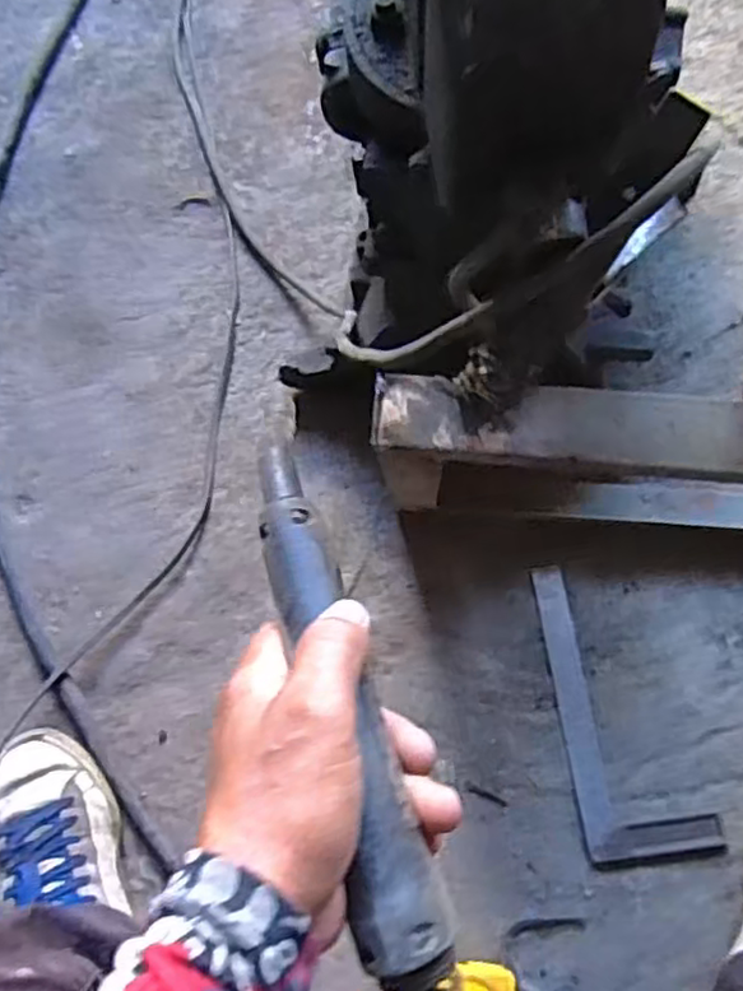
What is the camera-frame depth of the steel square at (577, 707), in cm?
70.9
